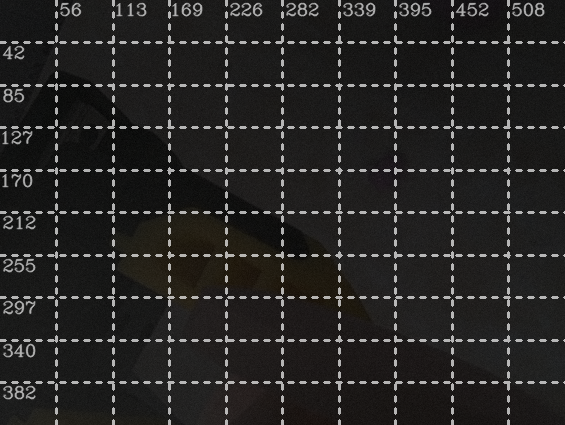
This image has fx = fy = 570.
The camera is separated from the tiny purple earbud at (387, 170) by 14.1 in.
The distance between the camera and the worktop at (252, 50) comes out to 17.4 in.
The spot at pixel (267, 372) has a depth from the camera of 2.8 in.
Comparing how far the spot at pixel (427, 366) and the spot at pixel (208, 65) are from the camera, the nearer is the spot at pixel (427, 366).
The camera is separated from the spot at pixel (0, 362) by 4.9 in.
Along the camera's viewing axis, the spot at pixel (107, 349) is 5.9 in out.
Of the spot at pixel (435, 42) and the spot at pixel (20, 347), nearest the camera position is the spot at pixel (20, 347).
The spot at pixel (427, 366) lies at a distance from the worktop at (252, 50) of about 15.6 in.
